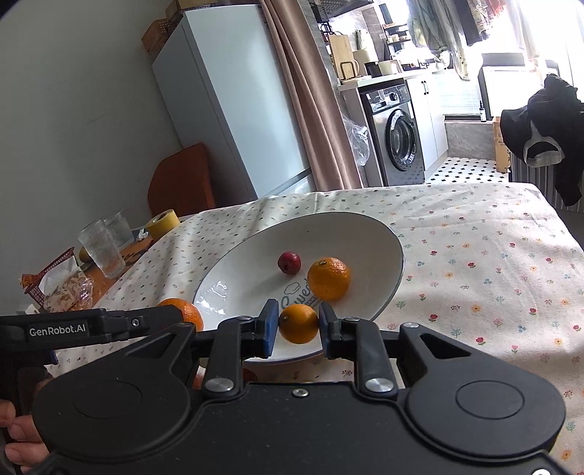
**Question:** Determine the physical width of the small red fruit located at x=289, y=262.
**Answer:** approximately 2.6 cm

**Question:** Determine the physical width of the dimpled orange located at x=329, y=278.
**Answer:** approximately 3.9 cm

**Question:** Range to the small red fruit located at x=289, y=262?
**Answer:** approximately 28.9 cm

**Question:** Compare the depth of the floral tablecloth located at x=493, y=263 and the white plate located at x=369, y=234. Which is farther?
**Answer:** the white plate

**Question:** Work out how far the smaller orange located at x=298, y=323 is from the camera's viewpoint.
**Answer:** approximately 12.0 cm

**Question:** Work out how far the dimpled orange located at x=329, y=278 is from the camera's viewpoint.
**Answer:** approximately 23.4 cm

